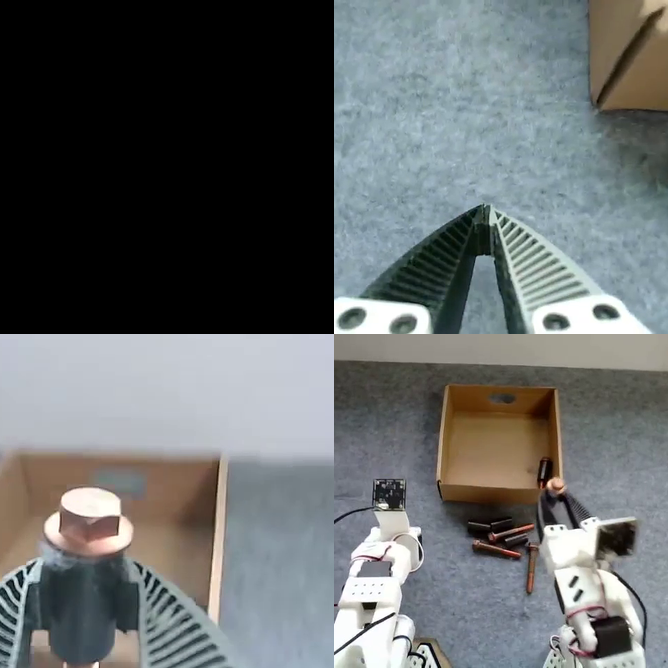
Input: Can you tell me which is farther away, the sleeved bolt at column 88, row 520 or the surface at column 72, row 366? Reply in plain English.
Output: Between the sleeved bolt at column 88, row 520 and the surface at column 72, row 366, the greater distance from the camera belongs to the surface at column 72, row 366.
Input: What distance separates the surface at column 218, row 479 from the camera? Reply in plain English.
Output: From the viewpoint of this photo, the surface at column 218, row 479 is 14.3 in away.
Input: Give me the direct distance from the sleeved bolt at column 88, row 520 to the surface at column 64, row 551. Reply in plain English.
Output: Taking depth into account, the sleeved bolt at column 88, row 520 and the surface at column 64, row 551 are 0.4 in apart.
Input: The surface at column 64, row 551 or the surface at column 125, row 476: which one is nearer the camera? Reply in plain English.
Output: Of the surface at column 64, row 551 and the surface at column 125, row 476, the one in front from the camera's view is the surface at column 64, row 551.
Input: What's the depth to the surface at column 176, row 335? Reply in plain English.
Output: The surface at column 176, row 335 lies at roughly 17.5 in from the camera.
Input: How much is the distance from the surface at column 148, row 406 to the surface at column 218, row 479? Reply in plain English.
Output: The segment joining the surface at column 148, row 406 and the surface at column 218, row 479 has a length of 6.5 in.
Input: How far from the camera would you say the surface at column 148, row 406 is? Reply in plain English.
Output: Looking through the camera, the surface at column 148, row 406 is about 19.3 in away.
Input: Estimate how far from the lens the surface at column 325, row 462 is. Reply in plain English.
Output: The z-distance from the camera to the surface at column 325, row 462 is 19.9 in.
